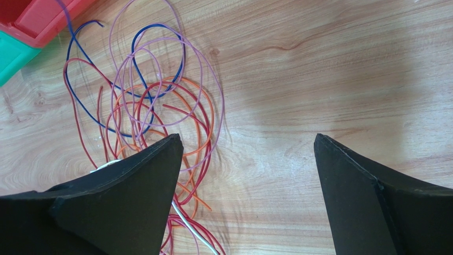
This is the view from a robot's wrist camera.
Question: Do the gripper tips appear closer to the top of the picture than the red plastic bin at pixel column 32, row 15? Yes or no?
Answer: No.

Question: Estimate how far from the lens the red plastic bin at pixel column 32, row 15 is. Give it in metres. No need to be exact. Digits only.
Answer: 0.23

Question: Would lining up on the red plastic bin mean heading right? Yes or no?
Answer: No.

